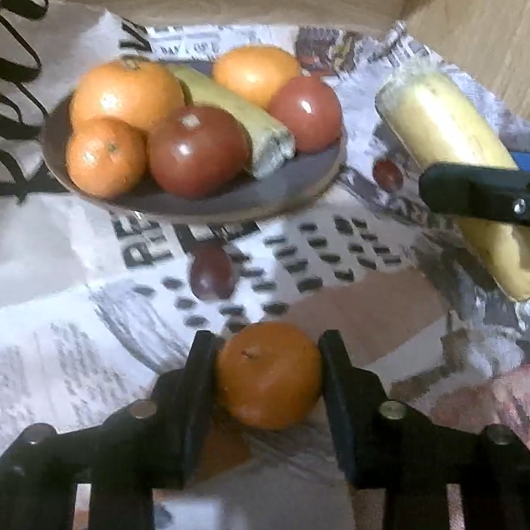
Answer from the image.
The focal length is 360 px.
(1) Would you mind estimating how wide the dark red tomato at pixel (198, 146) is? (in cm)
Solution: 4.7 cm
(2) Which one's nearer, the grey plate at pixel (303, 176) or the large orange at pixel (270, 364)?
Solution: the large orange
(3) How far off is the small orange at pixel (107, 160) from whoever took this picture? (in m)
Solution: 0.139 m
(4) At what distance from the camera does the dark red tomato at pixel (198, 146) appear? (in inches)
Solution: 6.1 in
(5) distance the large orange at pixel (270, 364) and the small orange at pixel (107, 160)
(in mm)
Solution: 106 mm
